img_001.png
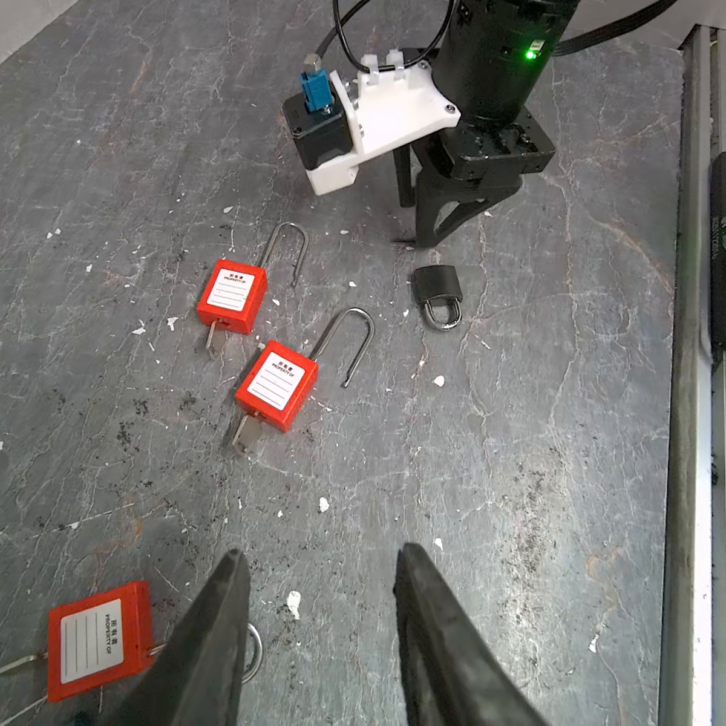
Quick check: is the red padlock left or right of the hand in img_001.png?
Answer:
left
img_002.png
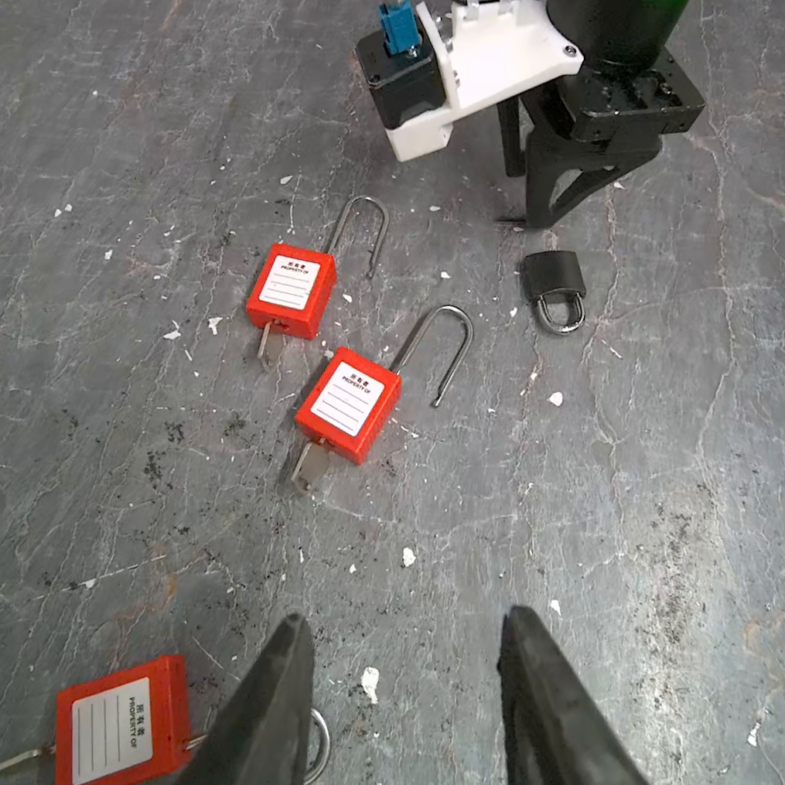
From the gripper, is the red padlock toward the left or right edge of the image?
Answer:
left
